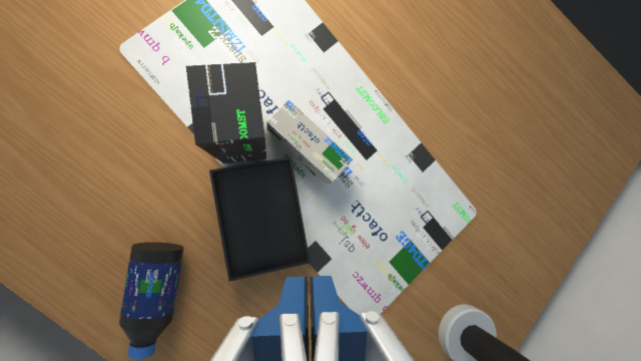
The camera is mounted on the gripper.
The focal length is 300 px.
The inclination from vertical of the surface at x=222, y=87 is 90°.
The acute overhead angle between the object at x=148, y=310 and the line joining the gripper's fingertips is 81°.
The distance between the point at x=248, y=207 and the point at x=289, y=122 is 13.6 centimeters.
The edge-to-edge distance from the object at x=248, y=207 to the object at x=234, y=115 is 0.6 centimeters.
